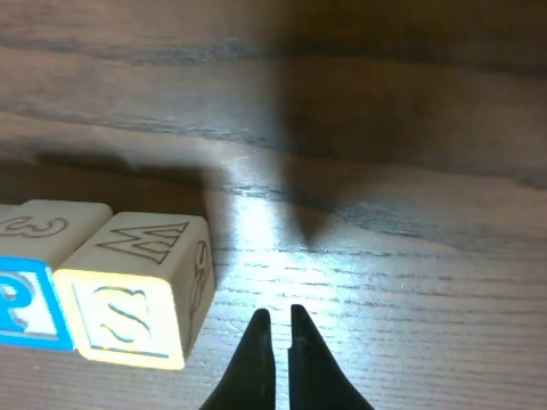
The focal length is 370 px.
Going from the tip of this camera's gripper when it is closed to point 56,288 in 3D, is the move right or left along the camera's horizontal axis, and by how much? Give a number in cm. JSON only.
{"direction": "left", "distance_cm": 5.2}

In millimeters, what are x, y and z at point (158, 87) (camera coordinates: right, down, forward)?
(-29, -30, 94)

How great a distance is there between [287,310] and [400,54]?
81 millimetres

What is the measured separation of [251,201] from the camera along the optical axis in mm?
105

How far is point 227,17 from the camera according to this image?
0.280 ft

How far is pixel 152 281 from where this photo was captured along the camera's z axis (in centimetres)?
8.4

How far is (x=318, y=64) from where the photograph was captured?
87mm

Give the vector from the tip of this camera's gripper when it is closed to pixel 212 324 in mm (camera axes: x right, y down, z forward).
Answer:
(-20, 7, 33)

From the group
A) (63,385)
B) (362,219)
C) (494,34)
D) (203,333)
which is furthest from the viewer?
(63,385)

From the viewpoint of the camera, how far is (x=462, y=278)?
4.17 inches

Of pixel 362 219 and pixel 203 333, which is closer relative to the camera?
pixel 362 219

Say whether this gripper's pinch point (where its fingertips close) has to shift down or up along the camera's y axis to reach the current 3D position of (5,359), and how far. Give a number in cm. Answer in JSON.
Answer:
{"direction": "down", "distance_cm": 3.2}

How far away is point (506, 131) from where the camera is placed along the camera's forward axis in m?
0.087

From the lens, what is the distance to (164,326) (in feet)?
0.296

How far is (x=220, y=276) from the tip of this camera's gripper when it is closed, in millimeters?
31

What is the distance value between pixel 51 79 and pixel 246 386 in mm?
92

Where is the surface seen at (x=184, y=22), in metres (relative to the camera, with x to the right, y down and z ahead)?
(-0.021, -0.043, 0.087)

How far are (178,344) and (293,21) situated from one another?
82 mm

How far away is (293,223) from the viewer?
0.349 feet

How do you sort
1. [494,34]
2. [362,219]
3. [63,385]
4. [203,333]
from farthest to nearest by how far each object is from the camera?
[63,385] → [203,333] → [362,219] → [494,34]

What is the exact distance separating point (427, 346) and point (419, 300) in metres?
0.019

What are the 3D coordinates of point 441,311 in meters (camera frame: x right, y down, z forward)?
(0.051, 0.032, 0.112)

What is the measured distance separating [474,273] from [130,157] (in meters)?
0.103

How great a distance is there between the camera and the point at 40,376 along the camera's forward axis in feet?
0.516

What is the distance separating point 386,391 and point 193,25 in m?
0.130

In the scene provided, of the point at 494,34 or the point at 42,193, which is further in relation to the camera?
the point at 42,193
